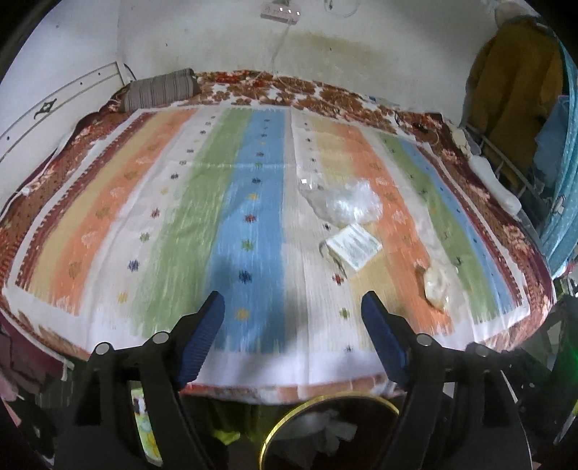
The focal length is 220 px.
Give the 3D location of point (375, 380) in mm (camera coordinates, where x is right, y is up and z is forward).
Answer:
(123, -208, 263)

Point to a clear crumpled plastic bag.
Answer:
(343, 202)

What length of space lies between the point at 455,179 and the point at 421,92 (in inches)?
24.09

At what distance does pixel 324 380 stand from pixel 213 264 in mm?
230

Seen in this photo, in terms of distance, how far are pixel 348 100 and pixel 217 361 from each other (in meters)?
1.13

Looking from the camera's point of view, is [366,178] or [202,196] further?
[366,178]

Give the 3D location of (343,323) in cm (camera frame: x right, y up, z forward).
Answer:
(7.2, -11.9, 29.1)

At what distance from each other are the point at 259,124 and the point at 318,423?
0.85 m

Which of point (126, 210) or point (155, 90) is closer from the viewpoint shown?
point (126, 210)

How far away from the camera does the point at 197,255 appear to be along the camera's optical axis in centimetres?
32.6

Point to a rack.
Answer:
[493,142]

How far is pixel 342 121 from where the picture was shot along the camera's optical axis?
0.81 m

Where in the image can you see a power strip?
(280, 8)

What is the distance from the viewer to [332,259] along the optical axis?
36.5cm

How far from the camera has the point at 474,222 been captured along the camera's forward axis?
0.54m

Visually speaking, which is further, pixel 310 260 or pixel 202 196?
pixel 202 196

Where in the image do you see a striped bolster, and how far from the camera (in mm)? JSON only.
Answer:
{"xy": [160, 88], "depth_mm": 716}

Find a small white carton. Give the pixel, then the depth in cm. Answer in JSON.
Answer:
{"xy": [352, 246], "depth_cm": 36.3}

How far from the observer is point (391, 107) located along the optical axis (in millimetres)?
945

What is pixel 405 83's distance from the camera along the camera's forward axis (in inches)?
34.66

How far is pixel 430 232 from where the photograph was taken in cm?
46.7

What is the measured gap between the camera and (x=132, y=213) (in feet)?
1.15

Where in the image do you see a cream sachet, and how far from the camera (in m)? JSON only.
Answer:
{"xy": [437, 284], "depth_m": 0.332}
